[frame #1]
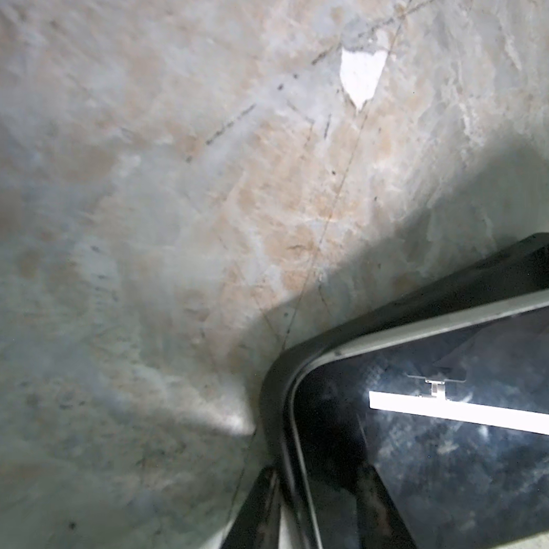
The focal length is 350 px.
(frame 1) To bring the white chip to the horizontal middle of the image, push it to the left.
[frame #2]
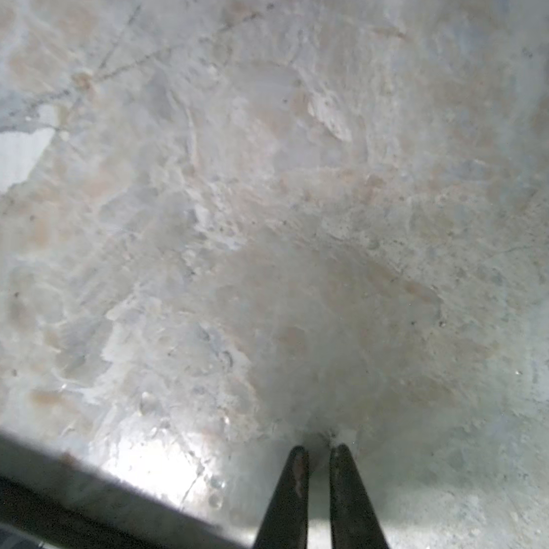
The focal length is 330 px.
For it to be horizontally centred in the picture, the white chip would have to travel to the right.
